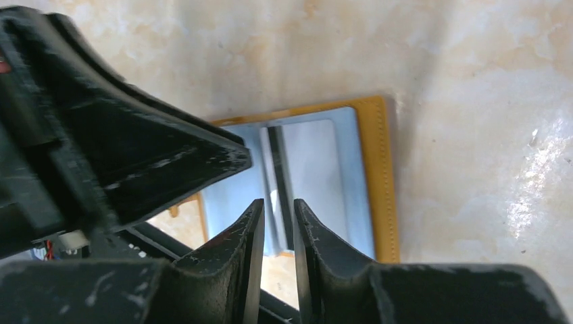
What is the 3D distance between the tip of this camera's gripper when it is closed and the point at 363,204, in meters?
0.05

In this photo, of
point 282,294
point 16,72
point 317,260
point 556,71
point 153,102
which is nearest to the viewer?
point 317,260

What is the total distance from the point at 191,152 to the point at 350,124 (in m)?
0.09

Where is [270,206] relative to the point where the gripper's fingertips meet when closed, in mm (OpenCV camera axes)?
(-7, 9, 55)

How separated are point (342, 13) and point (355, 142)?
0.244 ft

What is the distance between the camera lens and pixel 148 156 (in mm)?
147

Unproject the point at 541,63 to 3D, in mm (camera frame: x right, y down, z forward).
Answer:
(114, -45, 129)

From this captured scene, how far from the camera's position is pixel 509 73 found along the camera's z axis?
5.31 inches

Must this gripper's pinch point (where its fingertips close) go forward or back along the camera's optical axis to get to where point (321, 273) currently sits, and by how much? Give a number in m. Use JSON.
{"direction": "back", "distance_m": 0.087}

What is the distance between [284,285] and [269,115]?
12.9 centimetres

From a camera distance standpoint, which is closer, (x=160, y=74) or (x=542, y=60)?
(x=542, y=60)

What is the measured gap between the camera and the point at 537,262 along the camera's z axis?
0.470 ft

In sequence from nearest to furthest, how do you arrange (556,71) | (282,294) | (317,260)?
1. (317,260)
2. (556,71)
3. (282,294)

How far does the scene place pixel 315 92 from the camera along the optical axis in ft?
0.60

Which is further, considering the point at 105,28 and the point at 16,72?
the point at 105,28

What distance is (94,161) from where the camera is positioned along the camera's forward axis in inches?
5.22

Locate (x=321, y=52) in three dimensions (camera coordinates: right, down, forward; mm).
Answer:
(21, -67, 175)

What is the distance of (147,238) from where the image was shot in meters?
0.31

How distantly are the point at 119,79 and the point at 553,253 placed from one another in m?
0.24

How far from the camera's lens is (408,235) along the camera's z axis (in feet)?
0.56

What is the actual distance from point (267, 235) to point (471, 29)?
16.9cm

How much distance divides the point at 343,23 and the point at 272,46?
0.05 metres

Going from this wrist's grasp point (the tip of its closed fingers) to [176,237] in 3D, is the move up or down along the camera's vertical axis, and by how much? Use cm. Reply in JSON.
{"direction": "down", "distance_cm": 4.9}

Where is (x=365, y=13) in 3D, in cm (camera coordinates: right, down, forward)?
(4.3, -8.3, 16.0)

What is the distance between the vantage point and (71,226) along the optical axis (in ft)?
0.42

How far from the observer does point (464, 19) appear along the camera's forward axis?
0.457 ft

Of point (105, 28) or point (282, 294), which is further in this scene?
point (105, 28)
